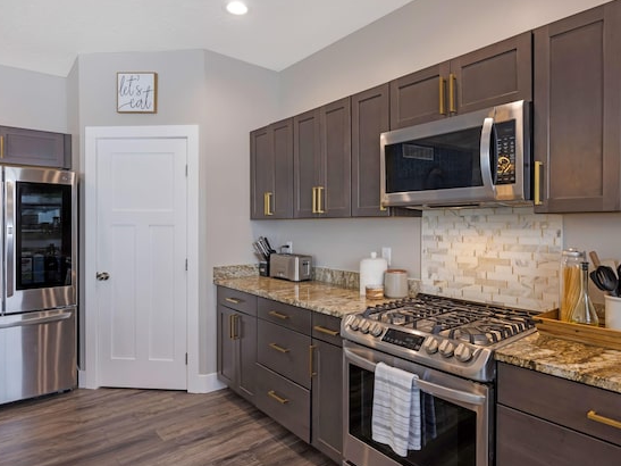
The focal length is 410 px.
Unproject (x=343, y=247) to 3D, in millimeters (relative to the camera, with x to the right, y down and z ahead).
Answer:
(258, 110, 3158)

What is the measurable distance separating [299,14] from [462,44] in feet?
3.76

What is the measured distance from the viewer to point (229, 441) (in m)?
2.64

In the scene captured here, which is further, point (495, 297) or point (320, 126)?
point (320, 126)

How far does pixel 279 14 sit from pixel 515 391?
265 centimetres

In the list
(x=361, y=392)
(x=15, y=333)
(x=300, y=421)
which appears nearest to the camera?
(x=361, y=392)

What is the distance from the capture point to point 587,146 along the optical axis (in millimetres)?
1513

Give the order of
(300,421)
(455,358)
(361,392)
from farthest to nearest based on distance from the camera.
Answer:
(300,421), (361,392), (455,358)

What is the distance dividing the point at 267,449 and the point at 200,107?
8.58ft

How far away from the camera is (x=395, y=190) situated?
2.19 meters

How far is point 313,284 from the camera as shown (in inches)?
125

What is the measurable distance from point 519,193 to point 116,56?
333 centimetres

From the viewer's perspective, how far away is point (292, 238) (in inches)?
145

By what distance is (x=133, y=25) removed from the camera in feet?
9.82

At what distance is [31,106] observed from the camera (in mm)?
3831

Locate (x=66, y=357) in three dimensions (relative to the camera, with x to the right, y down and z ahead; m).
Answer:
(-1.97, 1.01, 3.40)

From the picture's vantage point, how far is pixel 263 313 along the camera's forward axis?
2.78 m

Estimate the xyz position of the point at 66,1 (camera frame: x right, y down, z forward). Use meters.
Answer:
(-1.57, -1.49, 2.69)

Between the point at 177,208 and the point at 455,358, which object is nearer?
the point at 455,358

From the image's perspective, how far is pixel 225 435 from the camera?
2.71 meters

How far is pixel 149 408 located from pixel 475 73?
10.2ft

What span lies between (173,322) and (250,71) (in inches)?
89.7

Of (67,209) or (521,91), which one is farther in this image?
(67,209)
